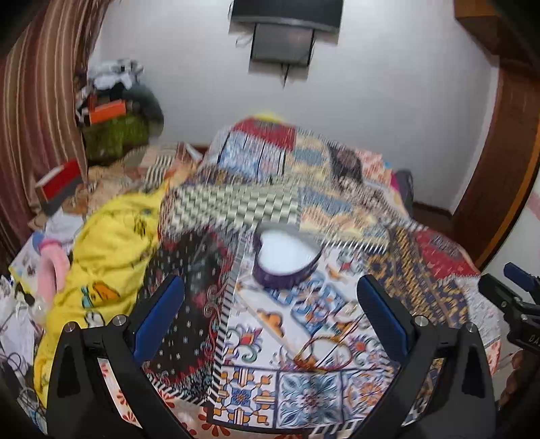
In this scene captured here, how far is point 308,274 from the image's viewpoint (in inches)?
11.17

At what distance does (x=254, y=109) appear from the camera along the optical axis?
4.516 ft

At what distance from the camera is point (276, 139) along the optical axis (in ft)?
2.443

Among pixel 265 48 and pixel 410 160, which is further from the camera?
pixel 410 160

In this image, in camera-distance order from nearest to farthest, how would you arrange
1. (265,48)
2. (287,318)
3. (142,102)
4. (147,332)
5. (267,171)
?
(147,332) < (287,318) < (267,171) < (265,48) < (142,102)

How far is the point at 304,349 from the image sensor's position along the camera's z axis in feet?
0.618

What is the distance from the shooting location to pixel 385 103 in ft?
3.997

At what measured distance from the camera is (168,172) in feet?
2.795

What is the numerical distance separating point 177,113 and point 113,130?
1.800 ft

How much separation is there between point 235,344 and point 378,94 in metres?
1.672

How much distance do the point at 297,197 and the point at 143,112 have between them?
1545mm

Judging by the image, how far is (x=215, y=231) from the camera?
12.43 inches

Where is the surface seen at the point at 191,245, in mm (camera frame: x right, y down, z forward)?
(-126, 44, 310)

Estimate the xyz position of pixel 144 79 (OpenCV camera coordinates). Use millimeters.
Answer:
(-1035, -1132, 1185)

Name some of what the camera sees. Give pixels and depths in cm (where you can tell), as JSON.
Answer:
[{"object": "striped curtain", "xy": [30, 118]}, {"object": "patterned bedspread", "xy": [304, 398]}, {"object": "purple heart-shaped jewelry box", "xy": [287, 258], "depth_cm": 27.1}, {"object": "yellow cartoon blanket", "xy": [108, 257], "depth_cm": 31.3}]

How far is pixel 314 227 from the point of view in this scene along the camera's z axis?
35.2 cm

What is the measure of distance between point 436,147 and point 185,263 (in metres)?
2.039

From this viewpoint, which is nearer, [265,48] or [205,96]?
[265,48]
